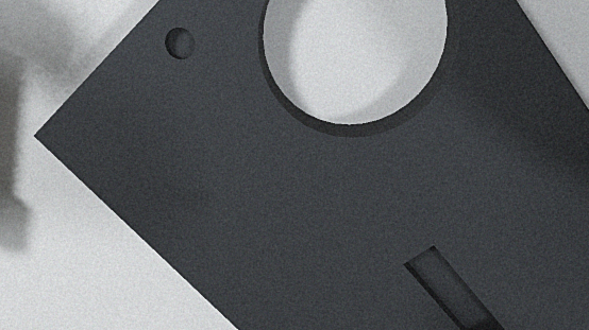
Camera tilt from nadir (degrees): 20
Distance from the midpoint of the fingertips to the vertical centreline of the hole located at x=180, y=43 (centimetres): 7
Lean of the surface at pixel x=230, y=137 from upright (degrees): 90
